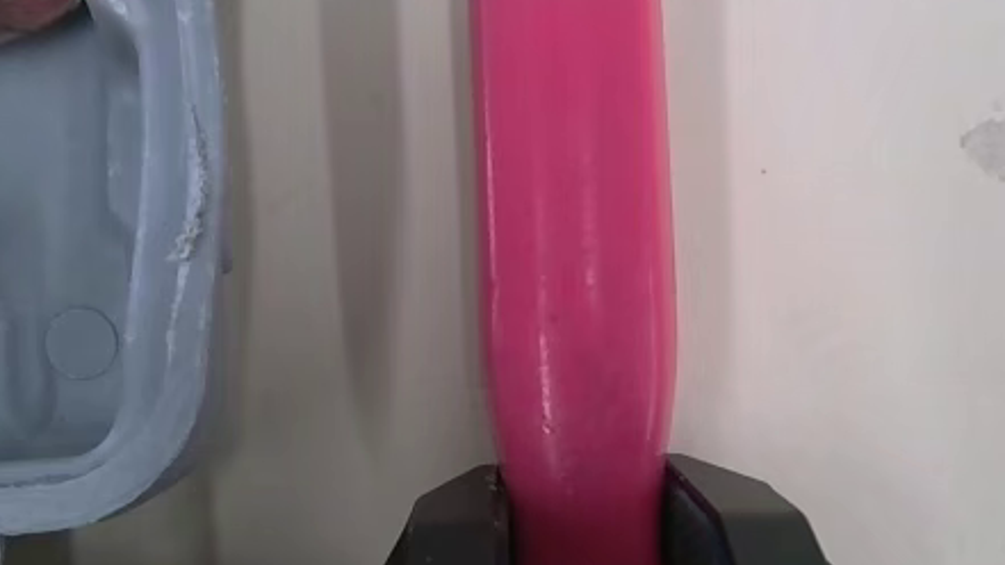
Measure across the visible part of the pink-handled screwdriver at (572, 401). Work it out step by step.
True span ~ 1.8 cm
Edges: (493, 405), (671, 398)
Apparent span = sqrt((671 - 493)**2 + (405 - 398)**2) = 178 px
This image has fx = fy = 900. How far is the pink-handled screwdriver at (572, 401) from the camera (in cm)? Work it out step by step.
Distance from the camera = focal length * true span / apparent span = 900 * 1.8 / 178 = 9.1 cm
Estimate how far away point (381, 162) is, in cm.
10.6
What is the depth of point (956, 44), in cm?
10.9
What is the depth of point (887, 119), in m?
0.108
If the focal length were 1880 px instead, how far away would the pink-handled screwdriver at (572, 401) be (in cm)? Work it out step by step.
Distance from the camera = focal length * true span / apparent span = 1880 * 1.8 / 178 = 19.0 cm
